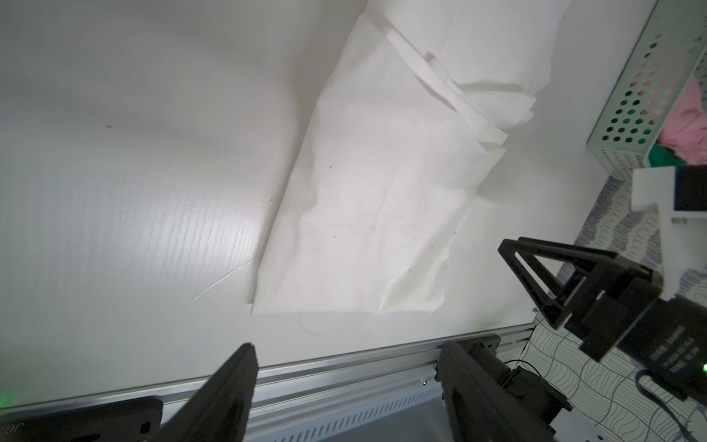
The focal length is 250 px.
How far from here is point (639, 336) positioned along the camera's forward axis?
19.4 cm

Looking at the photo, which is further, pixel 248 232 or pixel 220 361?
pixel 220 361

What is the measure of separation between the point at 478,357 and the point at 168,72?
57.6cm

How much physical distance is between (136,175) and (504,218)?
1.460ft

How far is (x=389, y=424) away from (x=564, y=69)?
57.1cm

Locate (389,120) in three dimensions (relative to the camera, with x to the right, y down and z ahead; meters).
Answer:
(0.036, -0.079, 0.220)

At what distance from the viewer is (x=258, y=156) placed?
0.185 meters

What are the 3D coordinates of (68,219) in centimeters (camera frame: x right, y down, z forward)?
(-16.6, 0.2, 14.6)

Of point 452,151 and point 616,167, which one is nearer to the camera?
point 452,151

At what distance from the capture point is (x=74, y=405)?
0.589ft

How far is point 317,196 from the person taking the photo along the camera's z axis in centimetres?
21.6

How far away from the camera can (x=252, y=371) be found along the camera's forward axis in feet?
0.304

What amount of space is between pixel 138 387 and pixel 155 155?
0.177 m

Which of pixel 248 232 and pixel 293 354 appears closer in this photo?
pixel 248 232

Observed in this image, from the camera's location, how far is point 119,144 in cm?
14.7

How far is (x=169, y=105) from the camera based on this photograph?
15.2 centimetres

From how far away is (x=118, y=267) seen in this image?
0.544ft
